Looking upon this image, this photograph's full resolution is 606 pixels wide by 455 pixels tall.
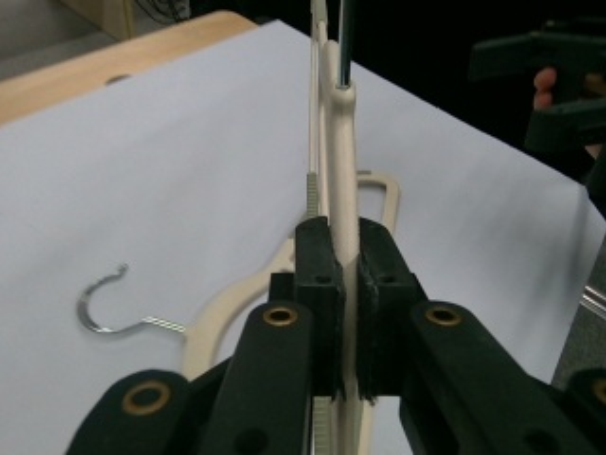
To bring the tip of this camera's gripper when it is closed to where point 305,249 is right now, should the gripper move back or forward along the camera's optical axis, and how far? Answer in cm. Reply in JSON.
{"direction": "back", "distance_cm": 2.0}

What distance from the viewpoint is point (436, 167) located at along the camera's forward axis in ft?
1.451

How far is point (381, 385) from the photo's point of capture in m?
0.082

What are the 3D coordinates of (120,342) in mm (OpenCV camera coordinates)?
(-122, 76, 270)

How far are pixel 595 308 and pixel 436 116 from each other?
882 millimetres

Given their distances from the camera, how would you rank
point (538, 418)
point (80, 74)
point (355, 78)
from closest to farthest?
point (538, 418), point (80, 74), point (355, 78)

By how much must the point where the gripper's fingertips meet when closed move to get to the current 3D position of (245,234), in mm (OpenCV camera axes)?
(-56, -2, 230)

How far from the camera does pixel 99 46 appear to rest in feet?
5.014

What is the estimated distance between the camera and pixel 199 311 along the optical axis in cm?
29.3

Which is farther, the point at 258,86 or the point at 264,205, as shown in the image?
the point at 258,86

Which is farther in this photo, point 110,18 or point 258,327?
point 110,18

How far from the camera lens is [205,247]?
0.329 meters

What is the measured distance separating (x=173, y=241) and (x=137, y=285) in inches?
1.82

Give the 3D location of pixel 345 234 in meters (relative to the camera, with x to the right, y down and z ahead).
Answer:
(0.009, 0.001, 0.092)

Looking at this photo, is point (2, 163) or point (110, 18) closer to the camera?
point (2, 163)

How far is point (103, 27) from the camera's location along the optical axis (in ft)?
5.240

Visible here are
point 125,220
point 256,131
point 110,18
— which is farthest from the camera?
point 110,18

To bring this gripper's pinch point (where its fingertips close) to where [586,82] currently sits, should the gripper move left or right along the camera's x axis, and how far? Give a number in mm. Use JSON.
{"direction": "right", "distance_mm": 178}

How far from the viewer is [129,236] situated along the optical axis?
32.3cm

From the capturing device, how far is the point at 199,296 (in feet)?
0.987

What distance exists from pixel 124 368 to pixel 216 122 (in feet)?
0.868

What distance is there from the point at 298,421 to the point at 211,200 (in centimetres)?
32.6

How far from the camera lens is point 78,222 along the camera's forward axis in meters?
0.322

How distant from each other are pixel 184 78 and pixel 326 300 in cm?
45.3

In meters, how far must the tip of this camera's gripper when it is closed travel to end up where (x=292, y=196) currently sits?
0.270

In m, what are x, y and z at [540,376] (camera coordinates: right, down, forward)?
(0.176, 0.110, 0.305)

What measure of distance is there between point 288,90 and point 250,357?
0.465 meters
